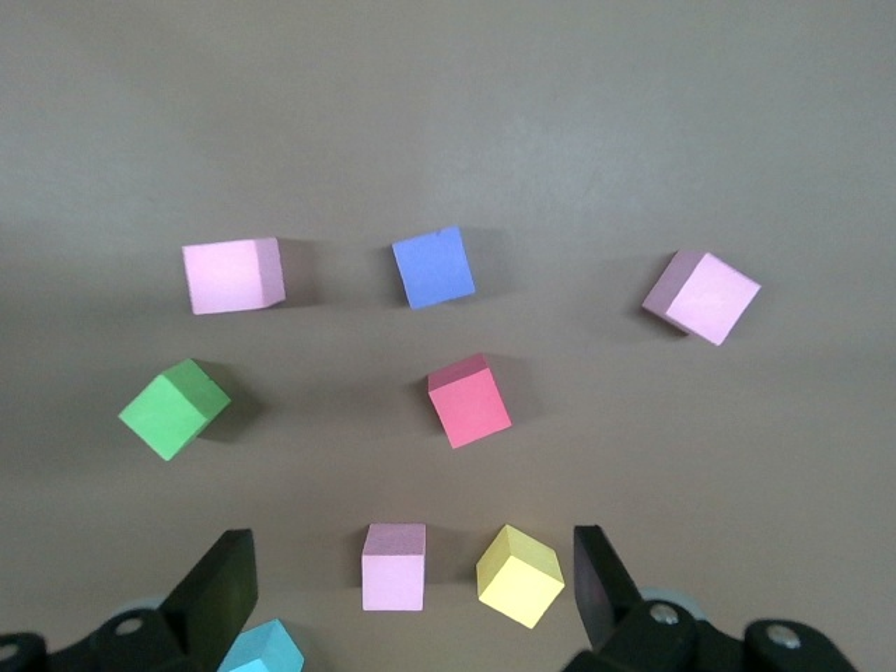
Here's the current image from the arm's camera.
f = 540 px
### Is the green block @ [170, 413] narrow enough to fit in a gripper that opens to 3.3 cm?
no

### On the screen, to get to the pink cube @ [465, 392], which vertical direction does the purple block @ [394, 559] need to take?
up

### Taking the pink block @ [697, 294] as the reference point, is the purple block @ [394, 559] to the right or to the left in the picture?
left

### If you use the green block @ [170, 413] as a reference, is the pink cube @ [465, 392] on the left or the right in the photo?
right

